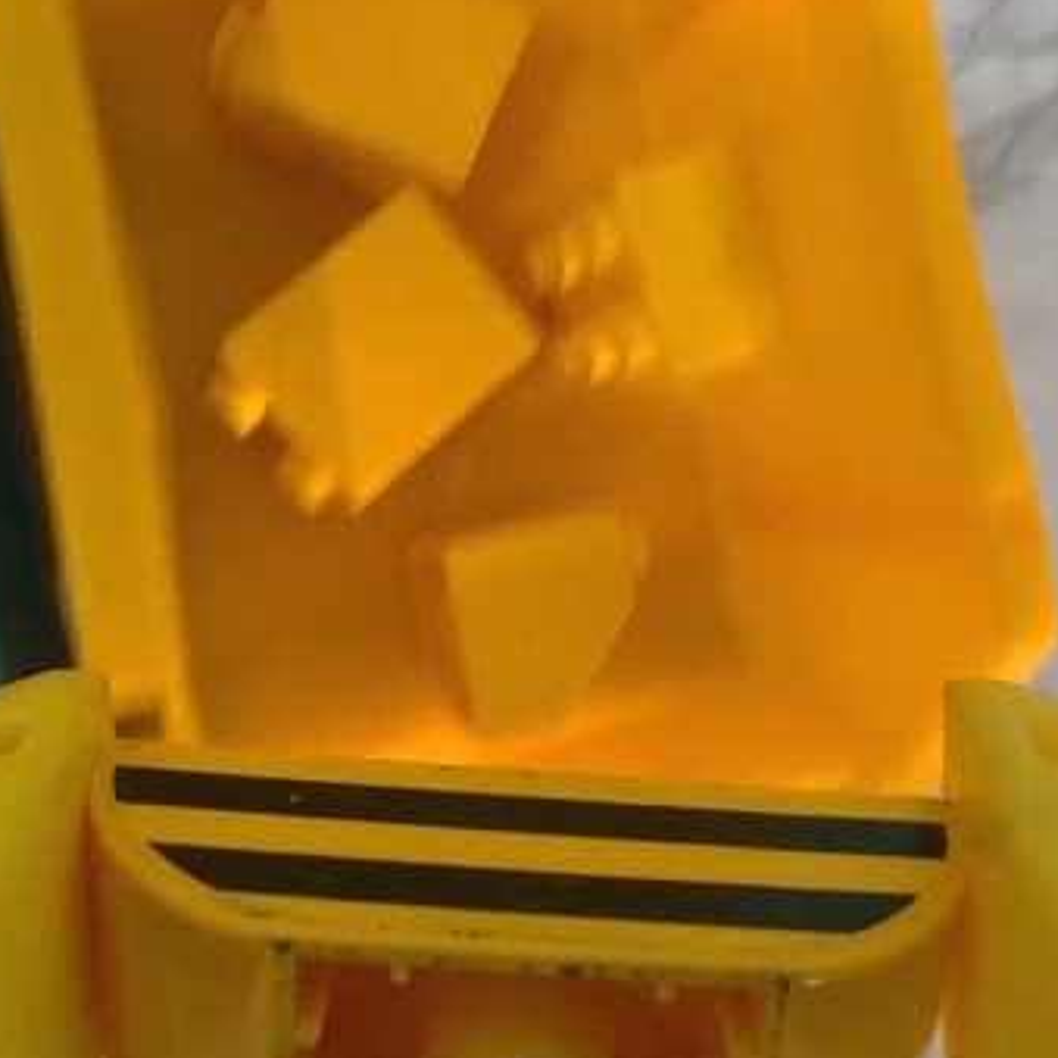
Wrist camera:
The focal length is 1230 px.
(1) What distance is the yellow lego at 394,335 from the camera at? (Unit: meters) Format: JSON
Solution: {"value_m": 0.18}
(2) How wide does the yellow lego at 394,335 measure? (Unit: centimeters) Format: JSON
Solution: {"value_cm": 4}
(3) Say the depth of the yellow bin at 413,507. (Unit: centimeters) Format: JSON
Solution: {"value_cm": 22}
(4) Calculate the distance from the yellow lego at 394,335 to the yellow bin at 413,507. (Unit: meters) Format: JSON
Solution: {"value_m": 0.04}
